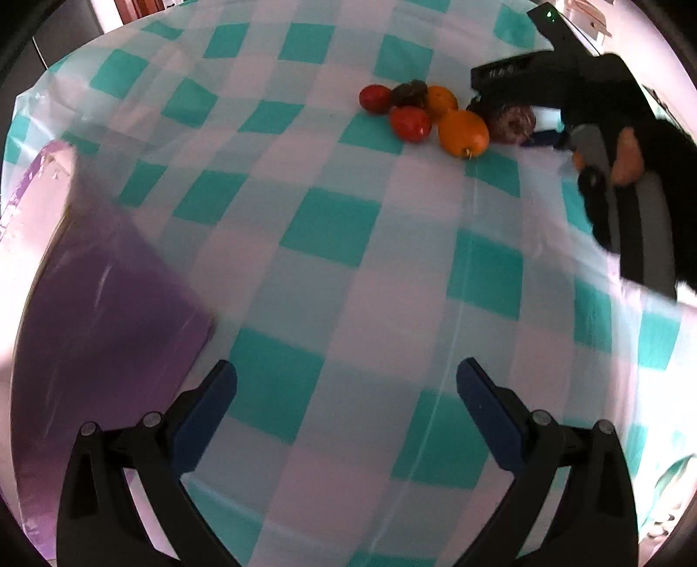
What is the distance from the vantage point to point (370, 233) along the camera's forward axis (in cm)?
17.1

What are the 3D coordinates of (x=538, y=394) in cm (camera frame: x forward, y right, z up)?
(12.9, 12.2, -6.8)

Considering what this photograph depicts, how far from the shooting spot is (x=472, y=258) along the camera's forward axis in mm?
163

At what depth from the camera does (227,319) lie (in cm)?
15.1

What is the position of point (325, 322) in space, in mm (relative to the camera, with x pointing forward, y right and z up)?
(150, -12, -20)

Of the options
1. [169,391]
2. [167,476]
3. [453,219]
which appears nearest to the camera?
[167,476]

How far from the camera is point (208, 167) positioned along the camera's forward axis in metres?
0.201

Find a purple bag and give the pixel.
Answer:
(109,314)

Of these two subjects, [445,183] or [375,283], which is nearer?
[375,283]

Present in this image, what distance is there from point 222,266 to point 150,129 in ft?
0.665

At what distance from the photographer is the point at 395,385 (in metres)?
0.137

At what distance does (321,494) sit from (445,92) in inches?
12.44

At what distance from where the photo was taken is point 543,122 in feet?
0.657

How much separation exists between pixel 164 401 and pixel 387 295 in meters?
0.149

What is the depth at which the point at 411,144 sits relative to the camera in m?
0.203

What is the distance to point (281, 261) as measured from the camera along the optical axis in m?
0.164

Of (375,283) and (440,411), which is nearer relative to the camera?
(440,411)

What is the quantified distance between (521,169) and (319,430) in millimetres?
266
